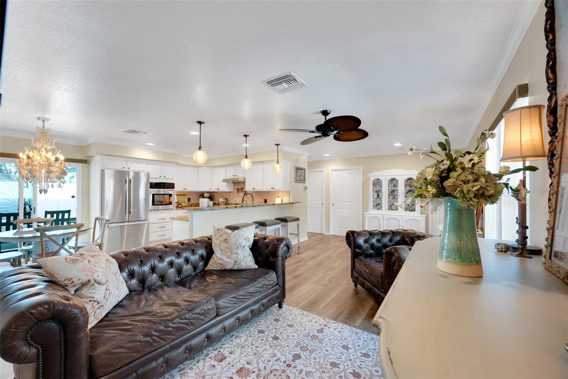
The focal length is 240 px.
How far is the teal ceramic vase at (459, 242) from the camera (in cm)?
103.1
